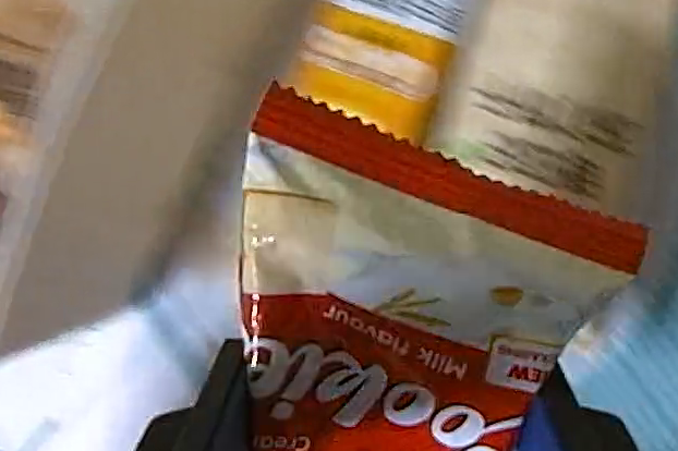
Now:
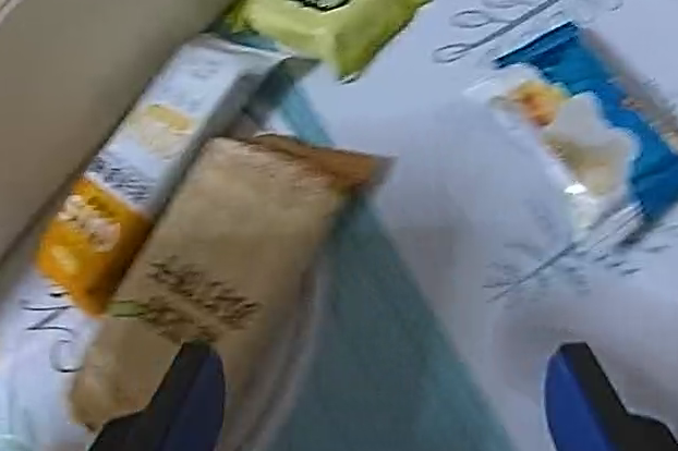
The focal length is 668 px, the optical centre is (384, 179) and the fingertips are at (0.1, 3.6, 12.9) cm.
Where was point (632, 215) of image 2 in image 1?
out of view
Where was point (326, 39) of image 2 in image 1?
out of view
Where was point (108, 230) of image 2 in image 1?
[399, 64]
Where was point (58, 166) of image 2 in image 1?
[258, 7]
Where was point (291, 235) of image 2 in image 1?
[649, 32]
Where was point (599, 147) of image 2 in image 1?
out of view
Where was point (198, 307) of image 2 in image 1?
[567, 136]
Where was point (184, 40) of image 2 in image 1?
out of view
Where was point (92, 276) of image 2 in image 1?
[399, 123]
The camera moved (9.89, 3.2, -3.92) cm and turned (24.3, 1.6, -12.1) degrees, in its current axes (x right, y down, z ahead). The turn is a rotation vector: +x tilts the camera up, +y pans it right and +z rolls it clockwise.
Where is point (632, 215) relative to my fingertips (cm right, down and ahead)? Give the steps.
In image 1: out of view, so can't triangulate
Estimated depth ≈ 18.6 cm
Right of the camera ≈ 7.3 cm
Down from the camera ≈ 1.0 cm
From the fingertips = (right, down, depth) − fingertips = (7.3, 1.0, 18.6) − (0.1, 3.6, 12.9) = (7.2, -2.6, 5.7) cm
Is that point where the fingertips would close? no
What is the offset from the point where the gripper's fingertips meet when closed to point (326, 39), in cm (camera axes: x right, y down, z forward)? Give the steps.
In image 1: out of view, so can't triangulate
Estimated depth ≈ 24.5 cm
Right of the camera = (x − centre x) × depth / focal length = (326 − 384) × 24.5 / 668 = -2.1 cm
Down from the camera = (y − centre y) × depth / focal length = (39 − 179) × 24.5 / 668 = -5.1 cm
From the fingertips = (right, down, depth) − fingertips = (-2.1, -5.1, 24.5) − (0.1, 3.6, 12.9) = (-2.2, -8.7, 11.6) cm
Is that point where the fingertips would close? no
